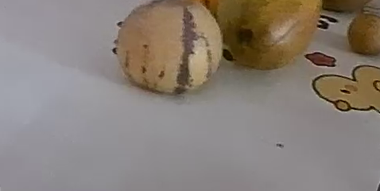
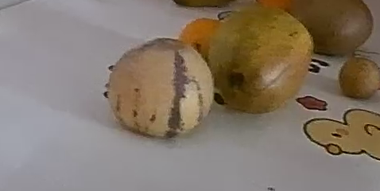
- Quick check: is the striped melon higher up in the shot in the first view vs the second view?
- yes
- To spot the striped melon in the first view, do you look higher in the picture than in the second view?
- yes
